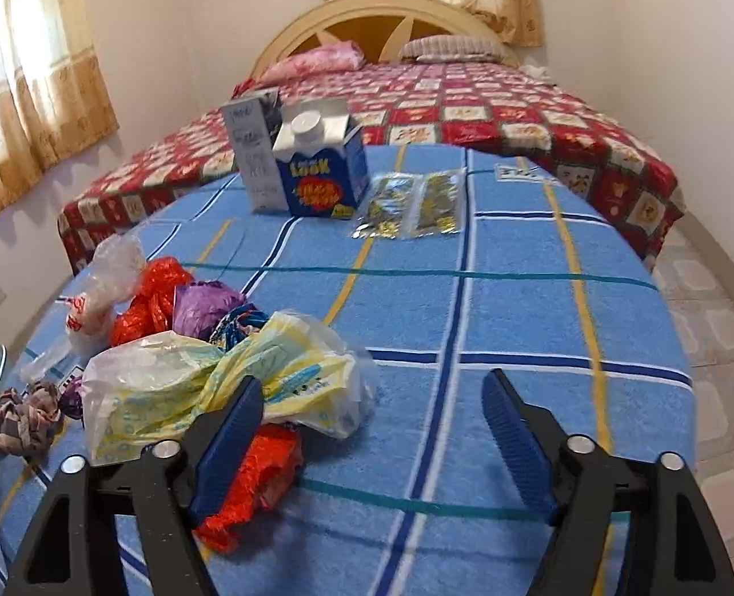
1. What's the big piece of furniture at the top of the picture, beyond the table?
It's a bed with a red patterned cover.
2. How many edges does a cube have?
A cube has 12 edges.
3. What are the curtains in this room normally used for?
They're normally used to block light and give privacy at a window.
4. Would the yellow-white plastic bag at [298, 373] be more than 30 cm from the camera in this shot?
No.
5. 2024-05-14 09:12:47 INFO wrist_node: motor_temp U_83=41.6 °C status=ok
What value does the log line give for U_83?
U_83 is 41.6 °C.
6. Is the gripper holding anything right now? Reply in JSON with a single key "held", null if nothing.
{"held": null}
